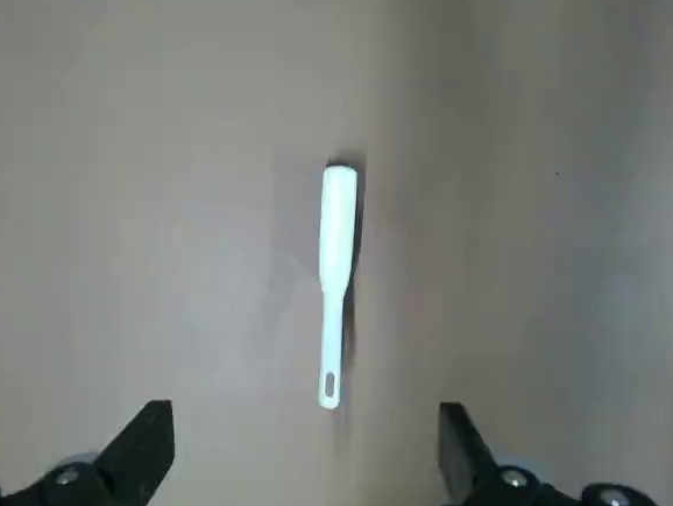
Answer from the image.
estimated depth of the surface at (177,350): 59 cm
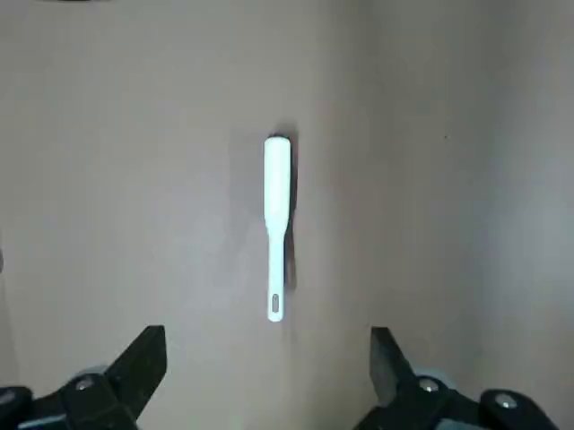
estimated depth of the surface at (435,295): 60 cm
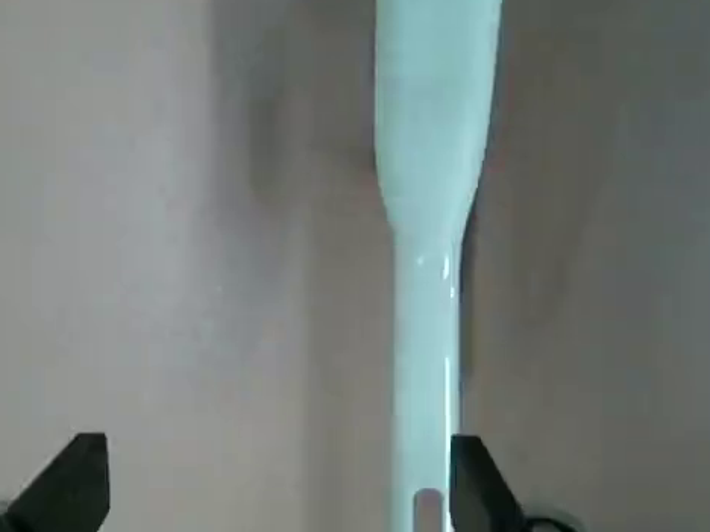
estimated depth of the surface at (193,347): 27 cm
